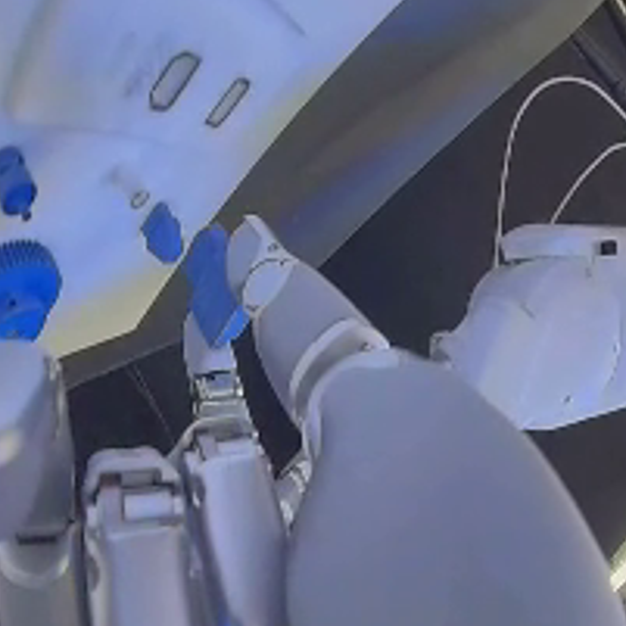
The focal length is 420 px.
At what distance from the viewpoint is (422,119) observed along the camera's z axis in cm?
42.5

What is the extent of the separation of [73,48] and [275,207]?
252 millimetres

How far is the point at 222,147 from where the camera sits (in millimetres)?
223

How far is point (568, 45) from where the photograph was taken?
0.554m

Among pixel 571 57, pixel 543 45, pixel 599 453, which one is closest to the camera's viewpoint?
pixel 543 45

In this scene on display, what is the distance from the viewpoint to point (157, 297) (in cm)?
32.9

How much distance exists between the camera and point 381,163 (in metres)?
0.461

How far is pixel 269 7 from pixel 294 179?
181mm

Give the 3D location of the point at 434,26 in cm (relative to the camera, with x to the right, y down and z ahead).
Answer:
(8.1, -16.1, 26.4)

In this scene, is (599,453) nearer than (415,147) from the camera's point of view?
No

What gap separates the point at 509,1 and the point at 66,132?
1.072 feet

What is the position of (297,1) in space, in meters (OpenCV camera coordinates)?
(-0.007, -0.105, 0.161)

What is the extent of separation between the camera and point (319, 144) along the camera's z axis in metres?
0.316

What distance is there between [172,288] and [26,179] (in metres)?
0.221

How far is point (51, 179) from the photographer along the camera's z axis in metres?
0.147

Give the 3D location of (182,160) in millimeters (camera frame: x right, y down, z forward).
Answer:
(-66, -64, 208)

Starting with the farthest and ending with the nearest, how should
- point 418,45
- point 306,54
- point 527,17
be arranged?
point 527,17, point 418,45, point 306,54

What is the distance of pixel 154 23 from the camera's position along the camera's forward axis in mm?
123

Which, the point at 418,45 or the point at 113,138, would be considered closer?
the point at 113,138

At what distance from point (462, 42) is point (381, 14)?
0.455 ft

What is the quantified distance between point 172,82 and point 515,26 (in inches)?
13.78

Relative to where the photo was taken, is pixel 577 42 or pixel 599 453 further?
pixel 599 453

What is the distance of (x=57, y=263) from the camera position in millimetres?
190
